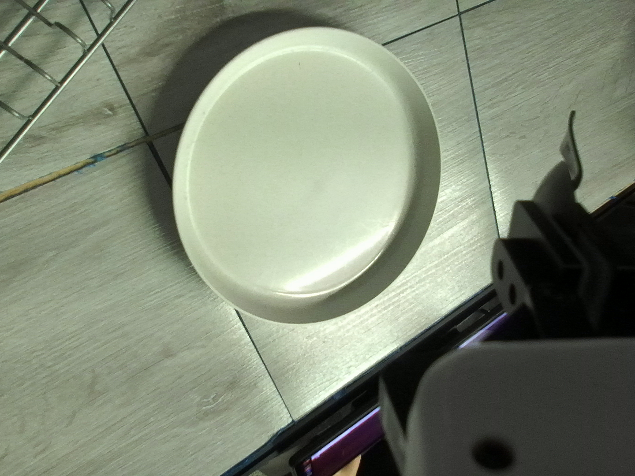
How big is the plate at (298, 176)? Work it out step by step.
Actual span ≈ 25.1 cm
Edge pixels: (263, 319), (351, 32)
Span in pixels = √((351 - 263)² + (319 - 32)²) = 300 px
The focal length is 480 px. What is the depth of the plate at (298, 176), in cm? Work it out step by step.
Depth = focal length × actual span / span in pixels = 480 × 25.1 / 300 = 40.2 cm
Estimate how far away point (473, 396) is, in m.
0.073
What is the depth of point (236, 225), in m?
0.395
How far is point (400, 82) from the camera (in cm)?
43.2
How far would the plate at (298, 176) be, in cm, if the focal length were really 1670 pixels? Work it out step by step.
Depth = focal length × actual span / span in pixels = 1670 × 25.1 / 300 = 139.7 cm
